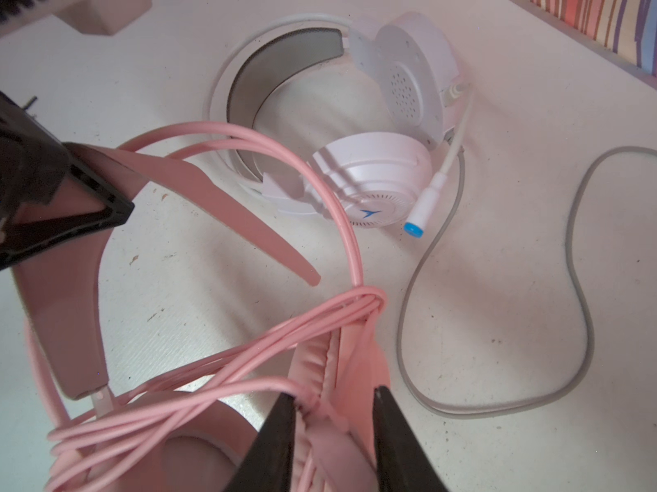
depth of the white headset located at [374, 171]
Answer in millimetres. Leave out the unit. -> 173
Compute the depth of the spot at [629, 156] in camera coordinates. Answer in millimetres. Leave out the unit. -> 261
